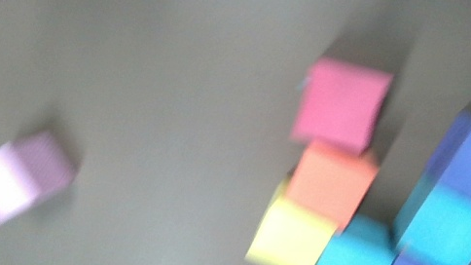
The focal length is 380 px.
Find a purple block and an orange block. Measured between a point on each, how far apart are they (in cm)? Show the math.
Purple block: at (29, 169), depth ≈ 38.5 cm
Orange block: at (330, 183), depth ≈ 31.2 cm
Gap in the image plane ≈ 29.5 cm
Depth gap = 38.5 - 31.2 = 7.3 cm
Total distance = √(gap in the image plane² + depth gap²) = √(29.5² + 7.3²) = 30.4 cm
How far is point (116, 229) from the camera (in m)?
0.442
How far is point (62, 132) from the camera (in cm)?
41.3
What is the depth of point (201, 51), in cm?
35.6
